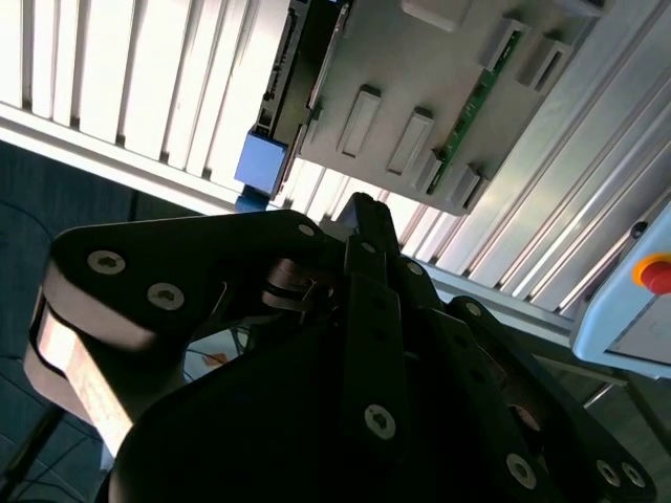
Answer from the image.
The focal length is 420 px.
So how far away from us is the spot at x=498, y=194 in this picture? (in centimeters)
About 38.5 centimeters.
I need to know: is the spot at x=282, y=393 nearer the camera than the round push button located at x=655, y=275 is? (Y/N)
Y
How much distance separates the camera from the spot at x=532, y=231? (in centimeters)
Roughly 40.4 centimeters from the viewpoint.
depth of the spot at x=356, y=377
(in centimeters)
About 7.3 centimeters from the camera.
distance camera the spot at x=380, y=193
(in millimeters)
Its depth is about 387 millimeters.
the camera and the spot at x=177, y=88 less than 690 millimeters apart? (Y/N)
Y
